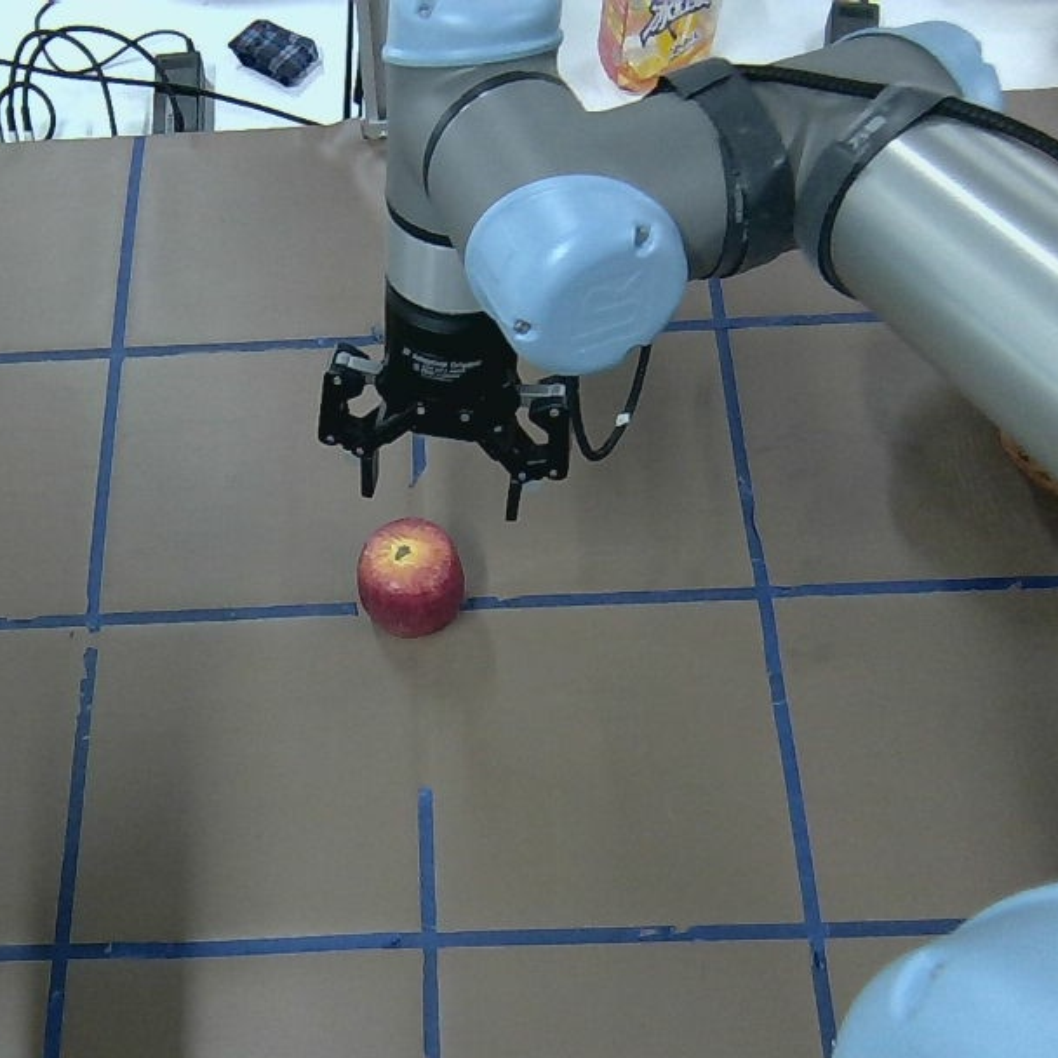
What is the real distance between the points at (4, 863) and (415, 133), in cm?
55.2
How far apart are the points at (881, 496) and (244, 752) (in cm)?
50.4
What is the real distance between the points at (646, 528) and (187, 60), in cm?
70.7
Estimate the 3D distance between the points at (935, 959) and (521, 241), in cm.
31.0
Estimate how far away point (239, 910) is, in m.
0.801
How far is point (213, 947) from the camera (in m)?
0.794
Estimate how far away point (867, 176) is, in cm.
44.5
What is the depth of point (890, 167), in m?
0.439
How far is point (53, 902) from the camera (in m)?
0.809
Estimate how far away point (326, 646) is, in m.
0.873
